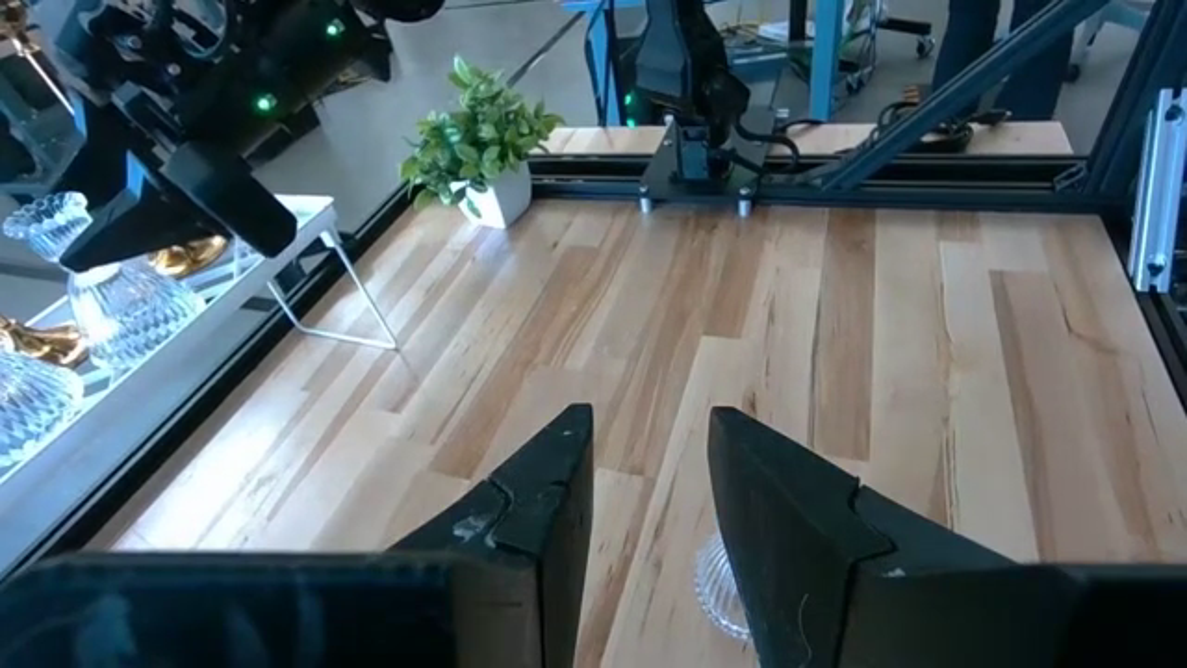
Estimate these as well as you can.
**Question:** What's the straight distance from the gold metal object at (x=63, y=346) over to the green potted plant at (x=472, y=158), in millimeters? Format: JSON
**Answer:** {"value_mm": 360}

